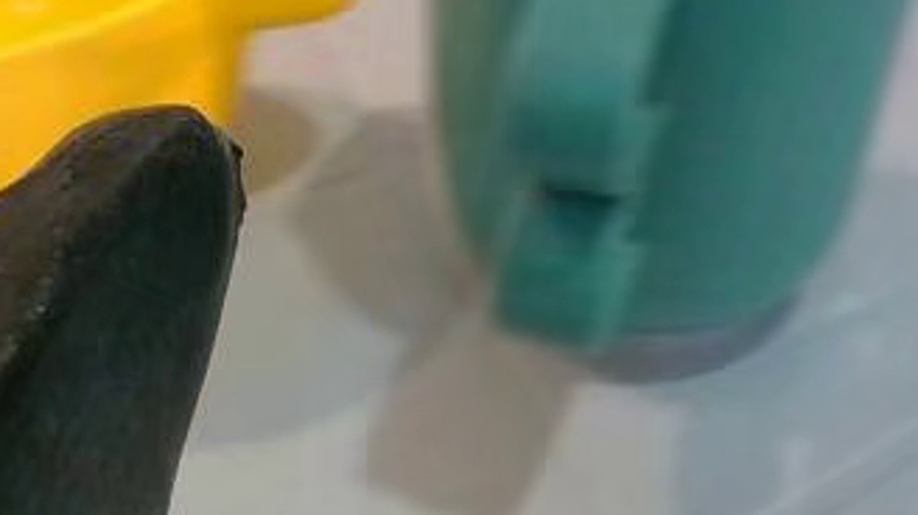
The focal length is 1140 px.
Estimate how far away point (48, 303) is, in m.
0.065
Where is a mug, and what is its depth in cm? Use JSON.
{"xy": [687, 6], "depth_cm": 14.3}
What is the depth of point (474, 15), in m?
0.160
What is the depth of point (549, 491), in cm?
17.1
